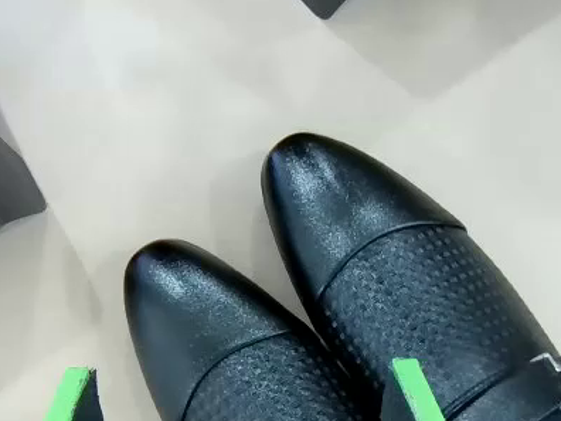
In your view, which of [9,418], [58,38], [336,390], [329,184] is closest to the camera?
[336,390]

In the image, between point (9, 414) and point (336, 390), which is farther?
point (9, 414)

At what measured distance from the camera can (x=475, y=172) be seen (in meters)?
0.27

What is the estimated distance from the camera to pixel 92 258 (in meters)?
0.27

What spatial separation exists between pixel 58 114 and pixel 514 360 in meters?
0.27

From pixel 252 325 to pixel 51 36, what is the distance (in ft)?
0.72

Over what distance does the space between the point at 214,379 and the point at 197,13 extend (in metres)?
0.20

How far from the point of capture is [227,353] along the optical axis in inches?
8.02

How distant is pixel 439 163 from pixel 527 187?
0.173ft

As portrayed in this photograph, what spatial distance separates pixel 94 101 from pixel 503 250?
0.793 feet

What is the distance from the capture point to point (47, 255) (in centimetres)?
26.7

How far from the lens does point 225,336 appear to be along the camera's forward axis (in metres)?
0.21

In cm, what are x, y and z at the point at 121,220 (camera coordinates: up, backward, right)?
(-0.5, -26.8, -8.6)

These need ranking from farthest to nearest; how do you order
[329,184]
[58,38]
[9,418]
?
[58,38] > [9,418] > [329,184]

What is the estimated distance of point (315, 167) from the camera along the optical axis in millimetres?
228

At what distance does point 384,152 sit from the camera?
0.881ft

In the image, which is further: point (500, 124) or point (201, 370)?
point (500, 124)

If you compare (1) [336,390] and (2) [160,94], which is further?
(2) [160,94]

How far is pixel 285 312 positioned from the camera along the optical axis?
223 millimetres

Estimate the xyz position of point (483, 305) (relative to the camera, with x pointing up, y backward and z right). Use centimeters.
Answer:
(-3.7, -19.2, 8.1)

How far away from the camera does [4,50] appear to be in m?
0.29

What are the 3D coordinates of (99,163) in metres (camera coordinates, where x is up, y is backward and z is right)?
(0.027, -0.274, -0.100)

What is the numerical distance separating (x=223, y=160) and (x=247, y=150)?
0.01m
